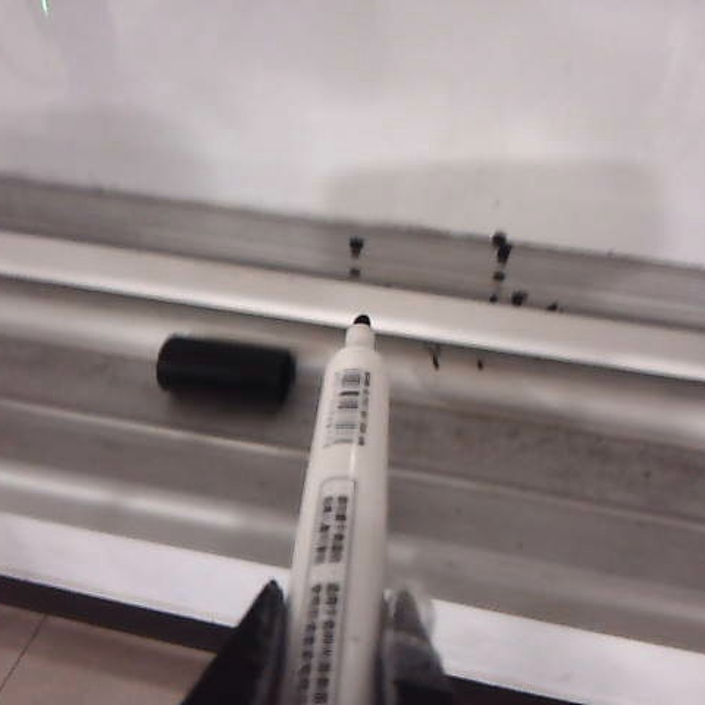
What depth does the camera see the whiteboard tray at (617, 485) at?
152 mm, roughly.
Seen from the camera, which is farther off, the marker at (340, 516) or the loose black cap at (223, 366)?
Farther: the loose black cap
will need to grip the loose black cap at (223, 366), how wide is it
14 mm, roughly.
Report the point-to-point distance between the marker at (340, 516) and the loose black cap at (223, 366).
Approximately 76 mm.
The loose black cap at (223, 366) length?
Around 35 mm long.
